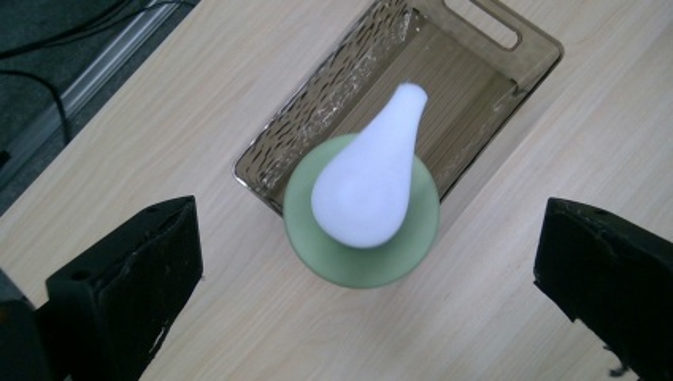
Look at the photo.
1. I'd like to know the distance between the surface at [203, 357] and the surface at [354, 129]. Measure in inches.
roughly 11.3 inches
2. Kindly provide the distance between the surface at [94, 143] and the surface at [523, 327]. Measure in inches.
roughly 19.6 inches
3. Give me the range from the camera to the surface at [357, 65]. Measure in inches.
roughly 14.4 inches
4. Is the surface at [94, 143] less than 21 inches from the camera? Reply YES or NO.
YES
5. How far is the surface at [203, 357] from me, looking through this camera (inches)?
roughly 14.0 inches
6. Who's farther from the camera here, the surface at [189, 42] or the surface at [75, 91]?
the surface at [75, 91]
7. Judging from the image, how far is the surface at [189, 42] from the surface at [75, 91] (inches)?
roughly 36.7 inches
